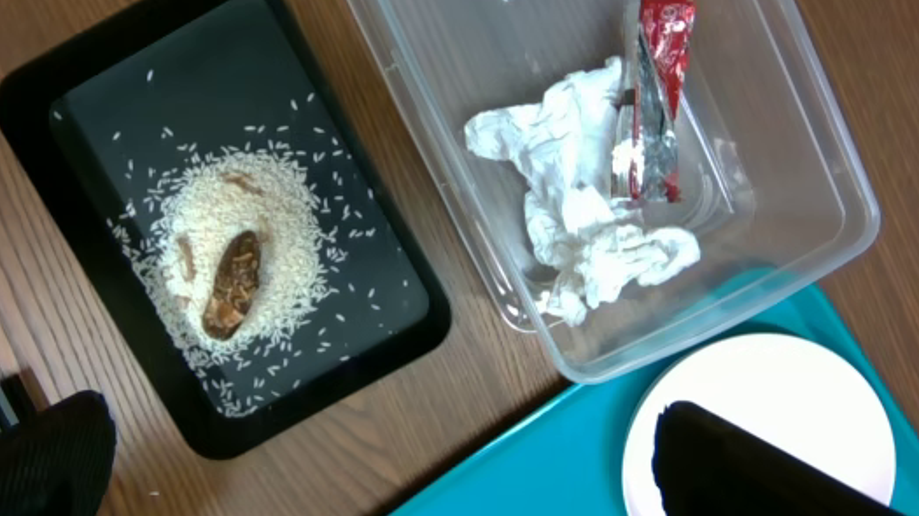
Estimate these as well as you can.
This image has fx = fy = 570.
How far left or right, up or down, and forward or back must the fingertips move to reach the black tray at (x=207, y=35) in mm? -> That's 117 millimetres to the left, 20 millimetres up and 313 millimetres forward.
Let me know the depth of the white plate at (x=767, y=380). (Unit: mm) -> Roughly 393 millimetres.
Left or right of the claw is the white plate? -> Right!
